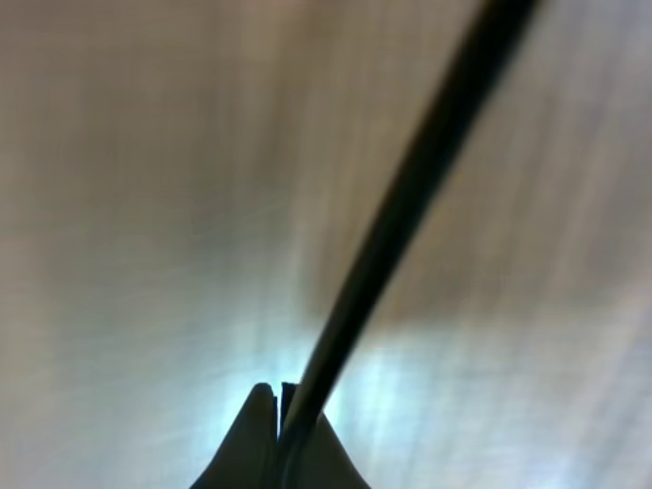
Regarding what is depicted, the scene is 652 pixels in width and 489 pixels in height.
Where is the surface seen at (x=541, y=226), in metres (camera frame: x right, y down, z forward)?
(0.042, -0.004, 0.091)

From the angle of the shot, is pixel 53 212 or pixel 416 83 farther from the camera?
pixel 53 212

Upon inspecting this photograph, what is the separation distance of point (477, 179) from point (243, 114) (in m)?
0.05

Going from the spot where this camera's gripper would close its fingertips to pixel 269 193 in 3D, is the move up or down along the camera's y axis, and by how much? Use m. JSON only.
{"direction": "up", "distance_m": 0.046}

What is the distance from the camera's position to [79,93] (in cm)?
11.0

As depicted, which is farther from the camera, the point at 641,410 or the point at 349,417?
the point at 349,417

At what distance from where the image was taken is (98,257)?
5.00 inches

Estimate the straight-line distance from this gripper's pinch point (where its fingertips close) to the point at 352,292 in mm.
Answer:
30

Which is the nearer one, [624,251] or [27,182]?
[624,251]

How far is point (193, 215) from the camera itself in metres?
0.11

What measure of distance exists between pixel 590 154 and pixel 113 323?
0.13 m

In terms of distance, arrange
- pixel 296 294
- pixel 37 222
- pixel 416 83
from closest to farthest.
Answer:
1. pixel 416 83
2. pixel 296 294
3. pixel 37 222

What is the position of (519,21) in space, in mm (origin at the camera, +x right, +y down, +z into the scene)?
(34, -39, 80)

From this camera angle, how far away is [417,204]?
3.73 inches

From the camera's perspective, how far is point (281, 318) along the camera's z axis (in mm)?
114

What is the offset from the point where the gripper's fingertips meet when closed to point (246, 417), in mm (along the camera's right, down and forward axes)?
(-4, -5, -21)

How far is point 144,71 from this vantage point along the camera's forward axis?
0.337ft

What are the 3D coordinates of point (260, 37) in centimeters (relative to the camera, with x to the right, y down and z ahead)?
(-1.4, -4.4, 9.2)

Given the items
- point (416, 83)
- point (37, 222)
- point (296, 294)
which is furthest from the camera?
point (37, 222)

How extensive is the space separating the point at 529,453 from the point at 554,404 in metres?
0.01

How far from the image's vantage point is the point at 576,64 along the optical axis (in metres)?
0.08

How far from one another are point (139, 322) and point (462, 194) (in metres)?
0.10

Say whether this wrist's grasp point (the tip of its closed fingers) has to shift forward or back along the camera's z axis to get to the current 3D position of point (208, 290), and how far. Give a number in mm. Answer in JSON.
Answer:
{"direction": "forward", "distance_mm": 23}

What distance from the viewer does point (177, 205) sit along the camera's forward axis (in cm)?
11.2

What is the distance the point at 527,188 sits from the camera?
3.50 inches

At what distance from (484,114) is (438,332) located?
0.05 metres

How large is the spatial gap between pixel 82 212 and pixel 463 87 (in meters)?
0.11
